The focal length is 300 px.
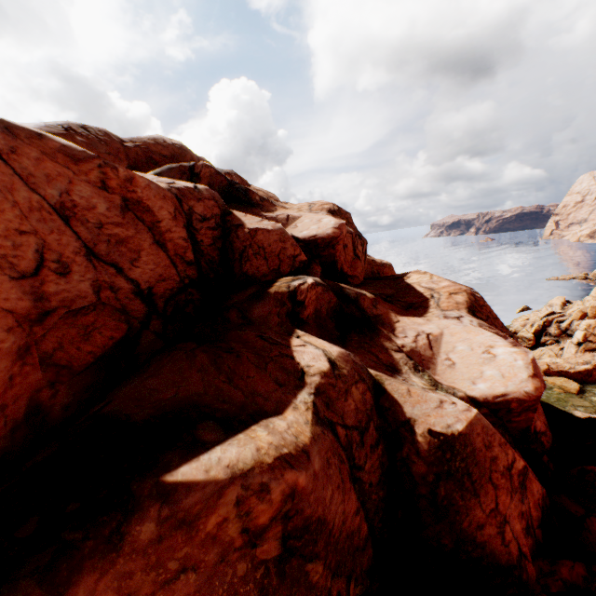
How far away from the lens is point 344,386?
11969mm

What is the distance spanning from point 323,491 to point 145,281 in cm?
1287

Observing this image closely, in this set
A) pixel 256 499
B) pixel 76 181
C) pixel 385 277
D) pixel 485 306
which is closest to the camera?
pixel 256 499

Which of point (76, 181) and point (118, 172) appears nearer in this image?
point (76, 181)

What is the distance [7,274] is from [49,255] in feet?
5.77

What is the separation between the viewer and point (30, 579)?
410 cm

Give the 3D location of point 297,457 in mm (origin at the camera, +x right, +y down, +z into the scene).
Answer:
(-12, 4128, 7703)

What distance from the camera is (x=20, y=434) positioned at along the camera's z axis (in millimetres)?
8555

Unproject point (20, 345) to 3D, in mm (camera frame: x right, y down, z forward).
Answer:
(-8723, 1481, 9383)

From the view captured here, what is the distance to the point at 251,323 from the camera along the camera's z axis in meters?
15.6

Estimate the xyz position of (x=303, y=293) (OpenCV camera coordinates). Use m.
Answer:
(0.28, -0.23, 16.45)

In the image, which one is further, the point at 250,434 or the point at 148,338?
the point at 148,338

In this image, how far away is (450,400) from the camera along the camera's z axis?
1290cm

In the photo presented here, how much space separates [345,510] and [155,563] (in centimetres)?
577

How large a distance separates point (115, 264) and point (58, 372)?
19.1ft

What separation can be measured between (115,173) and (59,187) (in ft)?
9.14

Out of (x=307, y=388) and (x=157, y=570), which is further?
(x=307, y=388)

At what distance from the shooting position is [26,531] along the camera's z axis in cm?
507

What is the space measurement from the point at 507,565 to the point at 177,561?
12.4 m

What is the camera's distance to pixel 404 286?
24.8m

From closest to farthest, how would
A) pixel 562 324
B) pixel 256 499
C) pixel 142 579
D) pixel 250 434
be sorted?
1. pixel 142 579
2. pixel 256 499
3. pixel 250 434
4. pixel 562 324

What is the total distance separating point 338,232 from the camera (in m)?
23.6

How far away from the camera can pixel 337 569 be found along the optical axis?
837 cm
